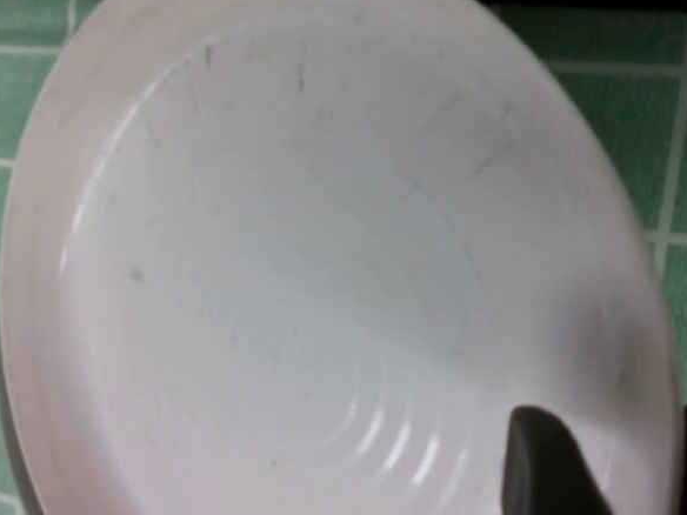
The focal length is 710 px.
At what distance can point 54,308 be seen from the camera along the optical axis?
22.8 cm

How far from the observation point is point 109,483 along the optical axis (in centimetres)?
22.5

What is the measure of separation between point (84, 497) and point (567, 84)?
0.190 metres

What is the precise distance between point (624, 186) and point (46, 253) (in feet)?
0.564

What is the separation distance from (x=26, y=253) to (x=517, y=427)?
0.175m

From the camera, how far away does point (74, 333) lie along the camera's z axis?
8.99 inches

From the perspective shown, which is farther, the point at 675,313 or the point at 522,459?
the point at 675,313

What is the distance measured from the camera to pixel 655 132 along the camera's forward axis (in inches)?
7.43

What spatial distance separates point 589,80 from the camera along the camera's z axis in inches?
7.62

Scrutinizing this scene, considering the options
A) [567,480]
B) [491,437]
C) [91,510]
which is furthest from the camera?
[91,510]

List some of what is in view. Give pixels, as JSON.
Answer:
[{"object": "plate", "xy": [309, 252]}]

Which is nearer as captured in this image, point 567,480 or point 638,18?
point 567,480

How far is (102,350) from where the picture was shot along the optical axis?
0.226 meters

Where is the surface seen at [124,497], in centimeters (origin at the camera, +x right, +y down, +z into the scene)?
(-6.9, 7.6, 22.3)

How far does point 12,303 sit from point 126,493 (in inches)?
2.77

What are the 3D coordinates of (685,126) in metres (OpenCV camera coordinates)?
(0.087, -0.034, 0.186)

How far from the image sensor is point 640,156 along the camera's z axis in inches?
7.49

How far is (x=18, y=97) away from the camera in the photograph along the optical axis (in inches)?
10.30
